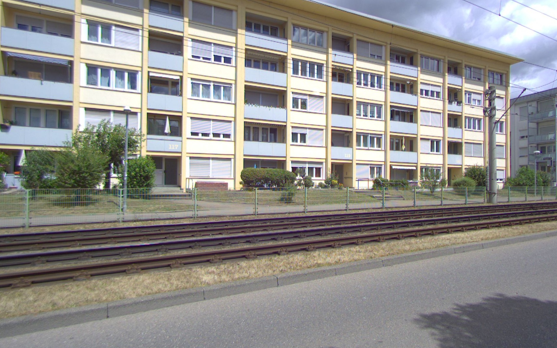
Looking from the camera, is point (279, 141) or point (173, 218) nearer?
point (173, 218)

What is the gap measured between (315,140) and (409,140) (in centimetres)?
1514

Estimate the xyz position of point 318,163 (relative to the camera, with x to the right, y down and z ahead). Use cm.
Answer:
(334, -84, 2638)

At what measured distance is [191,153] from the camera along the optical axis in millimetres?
22163

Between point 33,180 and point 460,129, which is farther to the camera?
point 460,129

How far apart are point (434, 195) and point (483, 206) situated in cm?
490

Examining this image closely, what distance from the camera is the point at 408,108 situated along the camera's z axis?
30.2 m

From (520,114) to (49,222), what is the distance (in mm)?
60488

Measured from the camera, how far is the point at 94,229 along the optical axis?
9266 millimetres

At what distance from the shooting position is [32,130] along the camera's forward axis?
1838 centimetres

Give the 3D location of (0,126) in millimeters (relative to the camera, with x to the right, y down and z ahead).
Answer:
(-15321, -2513, 17768)

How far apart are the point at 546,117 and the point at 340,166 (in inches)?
1480

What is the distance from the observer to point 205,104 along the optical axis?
22.5 m

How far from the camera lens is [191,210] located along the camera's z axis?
12723mm

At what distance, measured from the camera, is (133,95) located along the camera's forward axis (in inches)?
814

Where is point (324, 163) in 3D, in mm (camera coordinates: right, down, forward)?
(3842, -827, 26399)

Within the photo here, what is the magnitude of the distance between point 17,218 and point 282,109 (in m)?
18.2

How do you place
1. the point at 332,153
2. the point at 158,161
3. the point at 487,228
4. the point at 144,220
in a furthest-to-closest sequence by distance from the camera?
1. the point at 332,153
2. the point at 158,161
3. the point at 144,220
4. the point at 487,228

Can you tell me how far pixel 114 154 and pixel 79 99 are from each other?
19.1 ft

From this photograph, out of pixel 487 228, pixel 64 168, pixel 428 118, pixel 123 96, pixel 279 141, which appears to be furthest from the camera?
pixel 428 118

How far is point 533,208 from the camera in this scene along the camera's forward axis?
16.0 metres

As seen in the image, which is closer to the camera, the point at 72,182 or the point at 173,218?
the point at 173,218

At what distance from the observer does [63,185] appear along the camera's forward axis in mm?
13308
